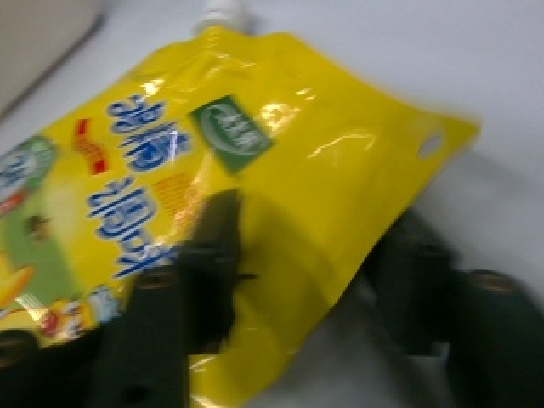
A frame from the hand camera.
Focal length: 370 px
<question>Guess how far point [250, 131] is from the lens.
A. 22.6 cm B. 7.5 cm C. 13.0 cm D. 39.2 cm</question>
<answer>C. 13.0 cm</answer>
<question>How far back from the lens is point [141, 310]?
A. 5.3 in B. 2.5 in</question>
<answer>B. 2.5 in</answer>
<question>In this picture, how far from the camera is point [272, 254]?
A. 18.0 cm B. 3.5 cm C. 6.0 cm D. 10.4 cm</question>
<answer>D. 10.4 cm</answer>
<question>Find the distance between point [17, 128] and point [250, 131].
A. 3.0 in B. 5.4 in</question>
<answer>B. 5.4 in</answer>
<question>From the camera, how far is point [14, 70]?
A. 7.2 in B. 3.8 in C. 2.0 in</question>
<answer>A. 7.2 in</answer>
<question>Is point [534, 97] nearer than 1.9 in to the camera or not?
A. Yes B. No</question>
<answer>B. No</answer>
